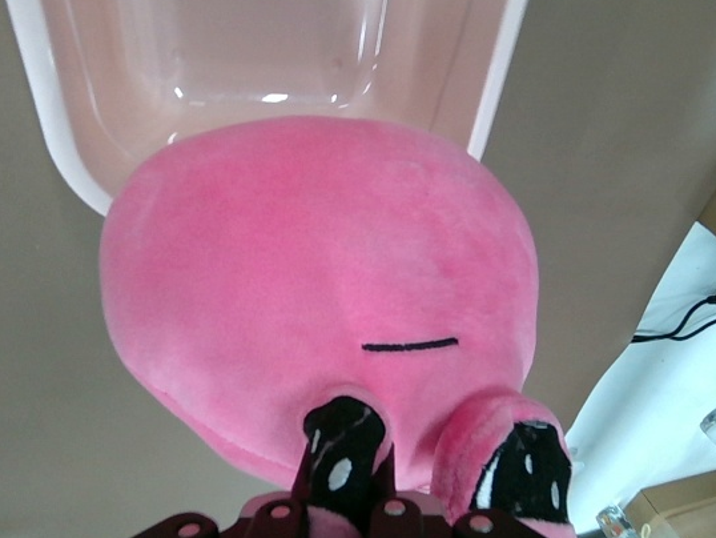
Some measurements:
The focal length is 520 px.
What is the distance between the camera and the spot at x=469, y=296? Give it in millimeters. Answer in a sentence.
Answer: In camera coordinates, the spot at x=469, y=296 has a depth of 175mm.
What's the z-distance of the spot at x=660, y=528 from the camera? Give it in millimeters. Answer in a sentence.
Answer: The distance from the camera to the spot at x=660, y=528 is 1146mm.
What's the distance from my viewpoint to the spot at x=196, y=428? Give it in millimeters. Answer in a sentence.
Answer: As far as I can tell, the spot at x=196, y=428 is 167mm from the camera.
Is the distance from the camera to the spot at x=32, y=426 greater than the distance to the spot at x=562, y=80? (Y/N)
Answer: Y
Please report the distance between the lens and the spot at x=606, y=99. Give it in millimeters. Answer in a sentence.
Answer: The camera sees the spot at x=606, y=99 at a depth of 486mm.
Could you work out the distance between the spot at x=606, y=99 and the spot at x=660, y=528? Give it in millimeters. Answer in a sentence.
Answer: The spot at x=606, y=99 and the spot at x=660, y=528 sit about 1118mm from each other.
